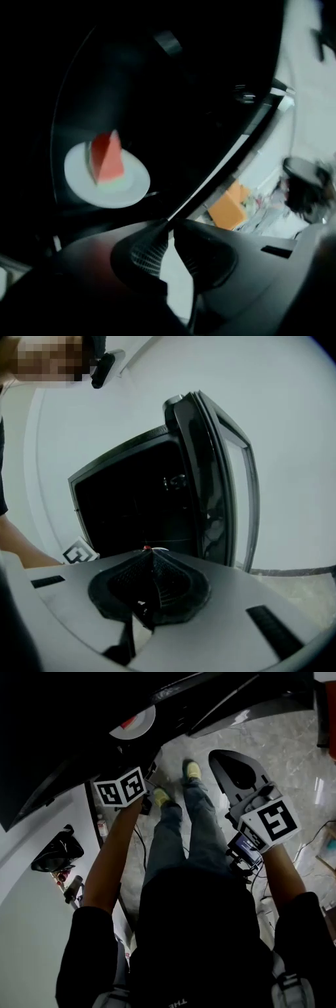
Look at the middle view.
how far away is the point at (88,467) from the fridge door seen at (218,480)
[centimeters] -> 28.5 cm
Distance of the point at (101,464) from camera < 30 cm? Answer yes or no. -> yes
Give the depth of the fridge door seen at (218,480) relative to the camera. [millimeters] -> 108 mm
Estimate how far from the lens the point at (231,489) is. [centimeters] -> 10.5 cm
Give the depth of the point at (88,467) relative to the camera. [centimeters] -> 20.0 cm
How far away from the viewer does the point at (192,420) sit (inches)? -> 3.8 in
